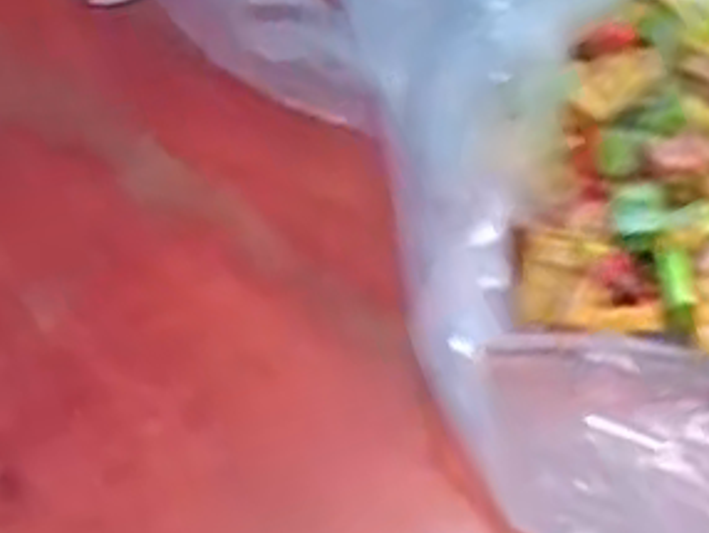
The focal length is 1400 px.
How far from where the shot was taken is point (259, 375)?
472mm

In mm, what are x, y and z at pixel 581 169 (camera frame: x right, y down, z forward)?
(81, -35, 503)

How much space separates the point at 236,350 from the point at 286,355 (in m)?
0.017

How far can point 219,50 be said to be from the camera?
1.934 ft

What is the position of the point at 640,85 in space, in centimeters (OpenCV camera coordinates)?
(10.6, -6.7, 51.9)

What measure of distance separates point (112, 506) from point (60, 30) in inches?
10.72

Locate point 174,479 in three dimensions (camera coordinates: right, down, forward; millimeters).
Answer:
(-56, 67, 446)

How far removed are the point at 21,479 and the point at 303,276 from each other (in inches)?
4.65

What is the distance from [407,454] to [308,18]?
20.5 cm

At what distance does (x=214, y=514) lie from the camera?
434mm

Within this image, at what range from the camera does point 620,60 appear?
1.722 feet

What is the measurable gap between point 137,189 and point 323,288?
100mm

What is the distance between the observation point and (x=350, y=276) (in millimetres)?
490

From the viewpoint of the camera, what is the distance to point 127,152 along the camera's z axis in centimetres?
56.6

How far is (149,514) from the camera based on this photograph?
0.436 meters

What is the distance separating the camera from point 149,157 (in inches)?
22.16

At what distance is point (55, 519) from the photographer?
1.431 ft
